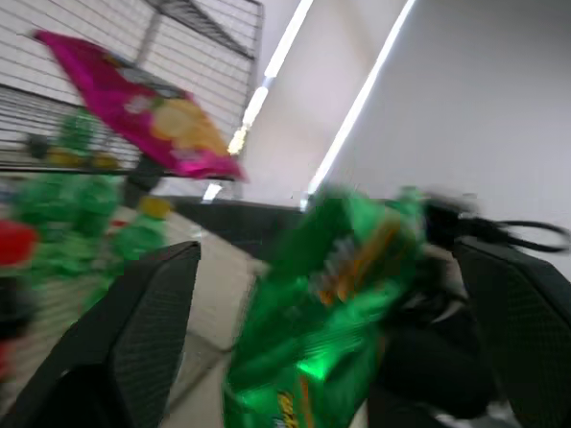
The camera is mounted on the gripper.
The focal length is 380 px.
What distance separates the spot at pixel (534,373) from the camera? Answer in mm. 68 millimetres.
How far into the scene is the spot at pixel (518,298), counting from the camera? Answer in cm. 7.3 centimetres.
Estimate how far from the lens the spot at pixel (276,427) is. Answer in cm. 12.1 centimetres.
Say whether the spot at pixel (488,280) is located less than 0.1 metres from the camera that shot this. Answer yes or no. Yes.
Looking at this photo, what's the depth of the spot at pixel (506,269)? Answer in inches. 3.1 inches.
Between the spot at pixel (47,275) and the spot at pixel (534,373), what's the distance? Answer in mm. 478 millimetres.
